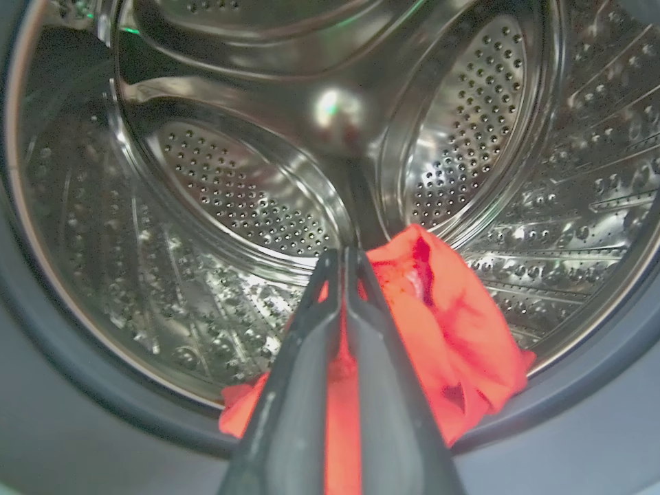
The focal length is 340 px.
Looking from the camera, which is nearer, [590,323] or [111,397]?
[111,397]

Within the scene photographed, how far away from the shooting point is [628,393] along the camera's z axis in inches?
6.85

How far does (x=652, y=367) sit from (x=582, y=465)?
0.066 m

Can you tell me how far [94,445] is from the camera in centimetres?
16.2

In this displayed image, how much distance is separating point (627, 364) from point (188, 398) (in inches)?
10.48

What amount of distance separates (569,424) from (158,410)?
0.805 feet

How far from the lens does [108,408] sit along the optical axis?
179 mm

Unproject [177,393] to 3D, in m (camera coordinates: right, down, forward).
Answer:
(-0.096, 0.092, 0.219)

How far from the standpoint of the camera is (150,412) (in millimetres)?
199

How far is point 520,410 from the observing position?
8.65 inches

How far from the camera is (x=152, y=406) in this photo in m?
0.203

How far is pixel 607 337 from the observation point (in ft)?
0.649

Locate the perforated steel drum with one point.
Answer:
[234,192]

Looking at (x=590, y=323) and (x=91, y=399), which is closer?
(x=91, y=399)

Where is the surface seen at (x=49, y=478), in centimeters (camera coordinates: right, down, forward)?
(-11.7, 9.6, 14.1)

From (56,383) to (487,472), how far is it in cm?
24.5

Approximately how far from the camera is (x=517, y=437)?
212mm
